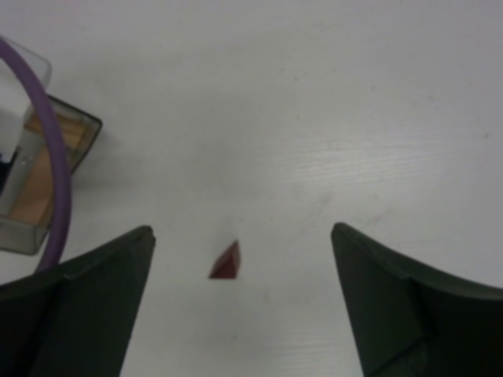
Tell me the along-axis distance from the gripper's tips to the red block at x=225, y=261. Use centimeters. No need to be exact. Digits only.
8

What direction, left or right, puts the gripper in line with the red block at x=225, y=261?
left

